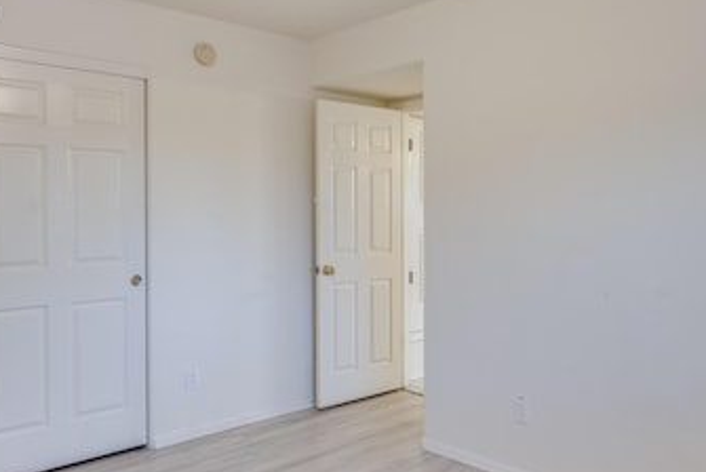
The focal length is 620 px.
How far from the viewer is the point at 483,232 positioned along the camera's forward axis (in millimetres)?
3127

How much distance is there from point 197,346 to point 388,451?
1.25 metres

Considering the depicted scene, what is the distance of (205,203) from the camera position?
362cm

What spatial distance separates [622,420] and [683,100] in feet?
4.38

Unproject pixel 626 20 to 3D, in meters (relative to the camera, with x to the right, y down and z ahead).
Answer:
(1.15, -0.91, 2.58)

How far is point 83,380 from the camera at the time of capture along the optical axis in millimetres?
3212

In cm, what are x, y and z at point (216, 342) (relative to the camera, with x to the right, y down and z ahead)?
(-82, 63, 369)

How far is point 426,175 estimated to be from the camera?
11.1 feet

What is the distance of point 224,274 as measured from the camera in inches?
147

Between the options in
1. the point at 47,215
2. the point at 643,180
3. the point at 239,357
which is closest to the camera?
the point at 643,180

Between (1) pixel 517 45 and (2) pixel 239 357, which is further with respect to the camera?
(2) pixel 239 357

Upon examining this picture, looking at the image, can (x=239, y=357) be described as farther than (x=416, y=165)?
No

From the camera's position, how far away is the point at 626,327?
2.62 m

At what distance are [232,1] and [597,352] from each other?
8.35ft

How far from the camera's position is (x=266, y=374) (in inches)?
154

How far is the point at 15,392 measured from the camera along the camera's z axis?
3.00 meters

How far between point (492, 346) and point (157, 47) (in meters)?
2.43

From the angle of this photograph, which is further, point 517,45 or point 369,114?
point 369,114

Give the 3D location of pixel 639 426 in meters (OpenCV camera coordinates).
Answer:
(1.18, 0.78, 2.59)

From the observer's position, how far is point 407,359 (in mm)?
4633

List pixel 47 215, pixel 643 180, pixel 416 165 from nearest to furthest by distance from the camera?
1. pixel 643 180
2. pixel 47 215
3. pixel 416 165

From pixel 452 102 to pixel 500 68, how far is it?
1.06 ft

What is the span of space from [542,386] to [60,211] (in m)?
2.52
